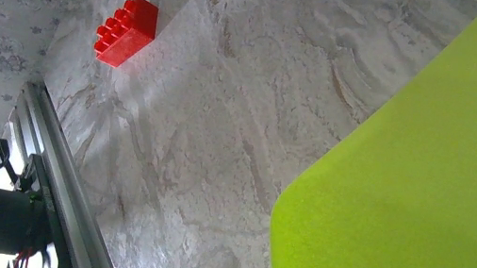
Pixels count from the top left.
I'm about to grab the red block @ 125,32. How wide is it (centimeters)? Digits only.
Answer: 3.7
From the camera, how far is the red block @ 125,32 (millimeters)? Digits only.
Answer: 291
